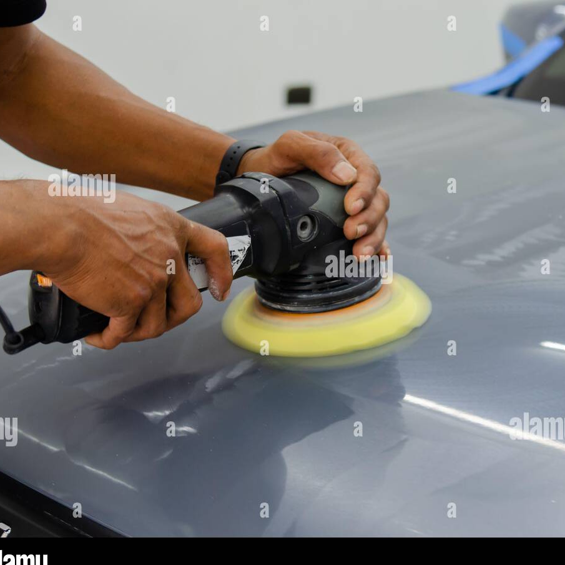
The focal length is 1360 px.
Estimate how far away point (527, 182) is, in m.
1.378
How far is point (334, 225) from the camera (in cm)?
113.7
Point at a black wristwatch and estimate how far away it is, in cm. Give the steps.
Pixel: (234, 159)
Endpoints: (215, 184), (250, 140)
Apparent span = sqrt((250 - 215)^2 + (184 - 140)^2) = 56 px
Actual span ≈ 5.2 cm
Distance = focal length * actual span / apparent span = 1360 * 5.2 / 56 = 126.3 cm
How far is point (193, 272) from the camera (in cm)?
105.5
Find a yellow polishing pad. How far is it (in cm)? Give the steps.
Pixel: (327, 324)
Endpoints: (223, 333), (429, 311)
Apparent span = sqrt((429 - 223)^2 + (333 - 311)^2) = 207 px
Actual span ≈ 17.3 cm
Distance = focal length * actual span / apparent span = 1360 * 17.3 / 207 = 113.7 cm
